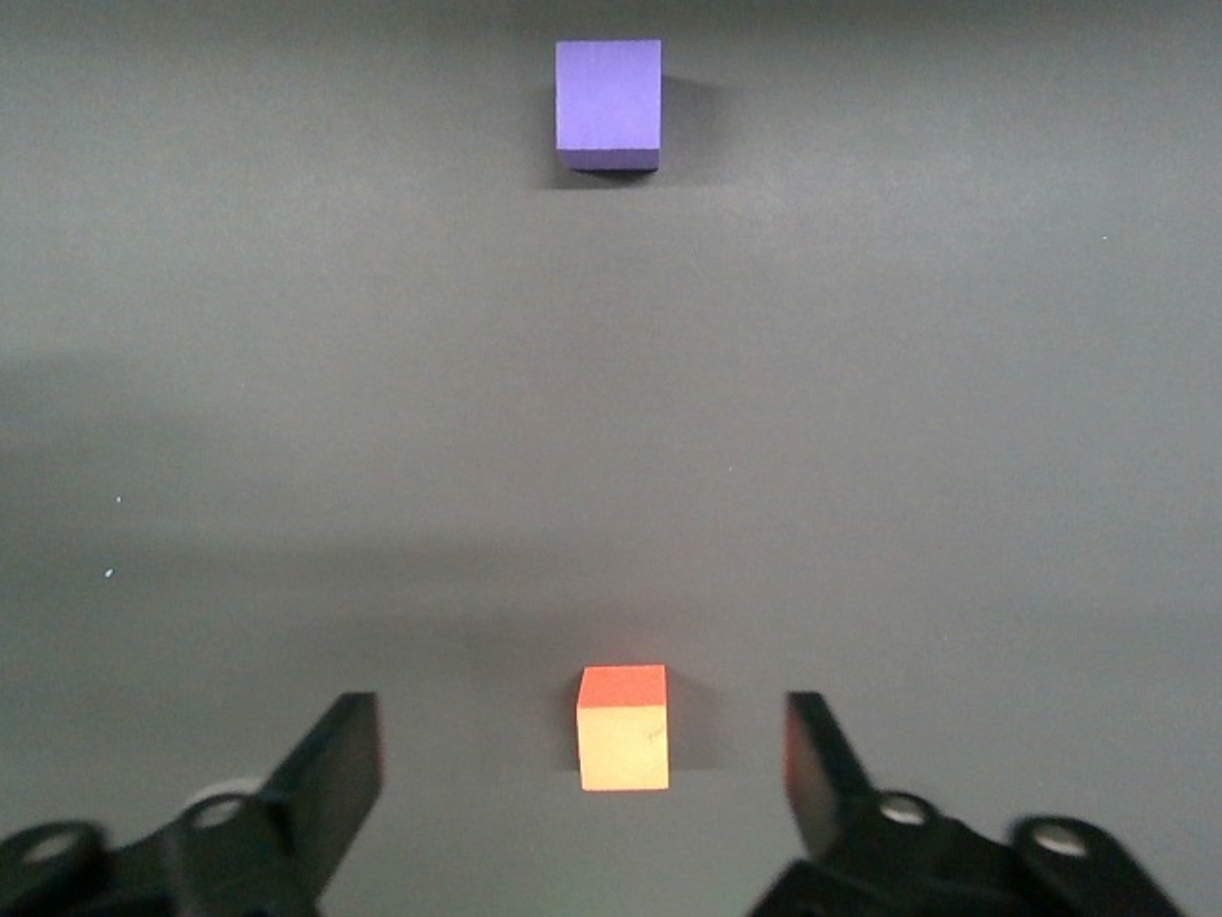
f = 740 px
Which of these two is further from the camera: the purple block seen at x=608, y=81, the orange block seen at x=621, y=698?
=> the orange block
What is the Euclidean distance between the purple block seen at x=608, y=81 and the orange block seen at x=621, y=698, in inches? A rough figure will do.
=> 15 inches
Would a ruler show the orange block seen at x=621, y=698 as wider than 5 inches? Return a boolean.
=> false
